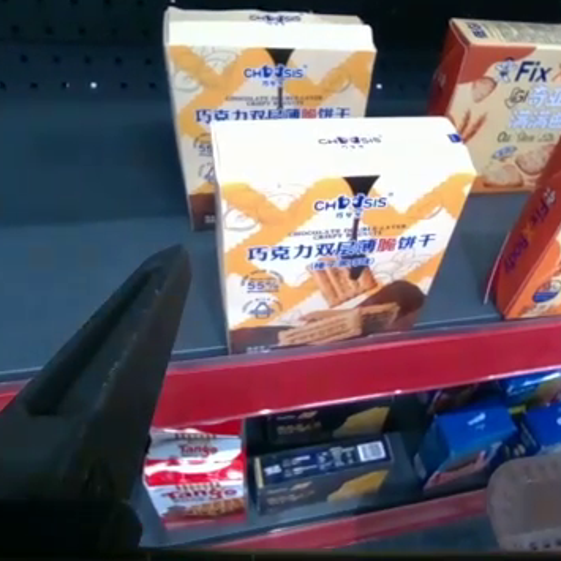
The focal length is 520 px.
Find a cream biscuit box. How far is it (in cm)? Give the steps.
Pixel: (334, 228)
Edges: (218, 237), (455, 225)
Size in the image = √((455 - 218)² + (237 - 225)²) = 237 px
Physical size ≈ 11.8 cm
Depth = focal length · physical size / size in the image = 520 · 11.8 / 237 = 25.9 cm
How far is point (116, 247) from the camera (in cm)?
36.0
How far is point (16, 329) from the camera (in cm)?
30.9
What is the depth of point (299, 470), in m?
0.590
